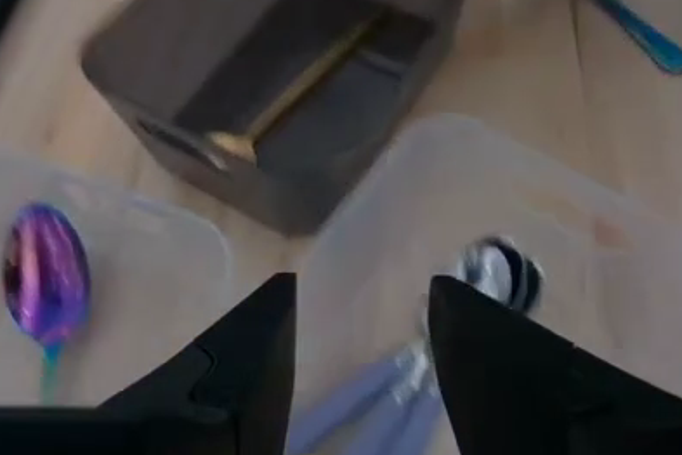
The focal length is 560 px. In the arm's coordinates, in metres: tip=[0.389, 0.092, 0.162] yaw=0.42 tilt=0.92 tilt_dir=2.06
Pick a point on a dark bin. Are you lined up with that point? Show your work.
Dark bin: at (281, 56)
Spot straight below the gripper: (379, 447)
Error right in the image ≈ -0.050 m
Error up in the image ≈ 0.234 m
Image right, in the arm's axes = (cos(yaw), sin(yaw)) = (cos(0.42), sin(0.42)) = (0.913, 0.408)
Image up, in the arm's axes = (-sin(yaw), cos(yaw)) = (-0.408, 0.913)
Move = error right × image right + error up × image up = -0.050 × (0.913, 0.408) + 0.234 × (-0.408, 0.913) = (-0.141, 0.193) m
New position = tip + move = (0.389, 0.092) + (-0.141, 0.193) = (0.248, 0.285) m
Length of the move = √((-0.141)² + 0.193²) = 0.239 m
Lined up (within 0.02 m)? 0.239 ≥ 0.02, so no
